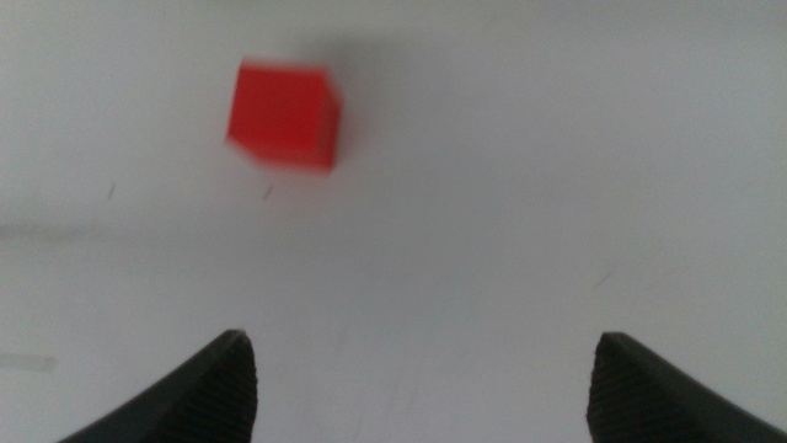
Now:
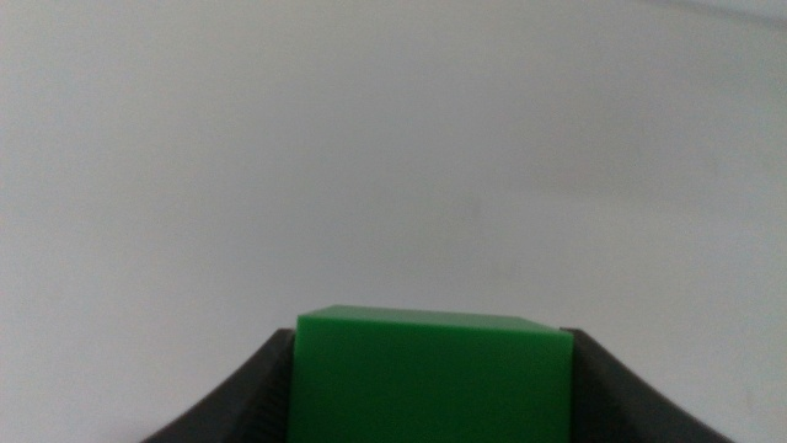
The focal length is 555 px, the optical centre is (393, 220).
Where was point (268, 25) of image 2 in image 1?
out of view
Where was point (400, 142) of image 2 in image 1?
out of view
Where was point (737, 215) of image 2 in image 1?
out of view
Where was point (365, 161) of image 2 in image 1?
out of view
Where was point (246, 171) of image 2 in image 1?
out of view
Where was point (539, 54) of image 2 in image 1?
out of view
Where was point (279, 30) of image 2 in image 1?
out of view
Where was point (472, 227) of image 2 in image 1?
out of view
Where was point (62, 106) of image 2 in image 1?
out of view
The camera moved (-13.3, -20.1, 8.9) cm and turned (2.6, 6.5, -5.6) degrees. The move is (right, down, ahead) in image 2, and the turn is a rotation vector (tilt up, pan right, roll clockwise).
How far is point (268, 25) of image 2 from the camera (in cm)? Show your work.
Same point in image 1: out of view, so can't triangulate
Depth by eye ≈ 30.1 cm
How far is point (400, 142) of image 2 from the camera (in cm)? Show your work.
Same point in image 1: out of view, so can't triangulate
Depth by eye ≈ 29.6 cm
